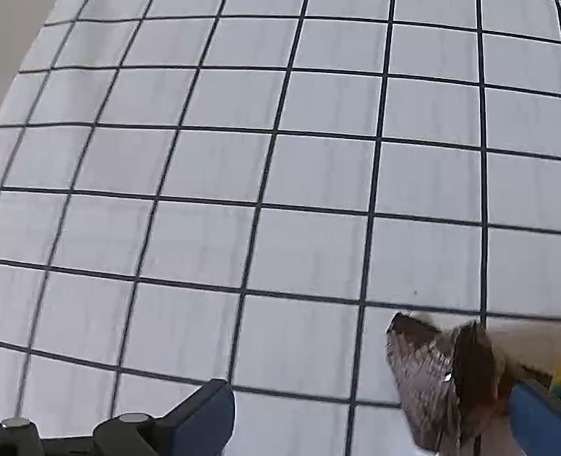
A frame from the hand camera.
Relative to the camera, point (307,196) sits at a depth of 23.1 centimeters.
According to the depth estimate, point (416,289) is 20.7 centimeters from the camera.
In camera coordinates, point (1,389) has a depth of 21.4 centimeters.
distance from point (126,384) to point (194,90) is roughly 14.4 centimeters
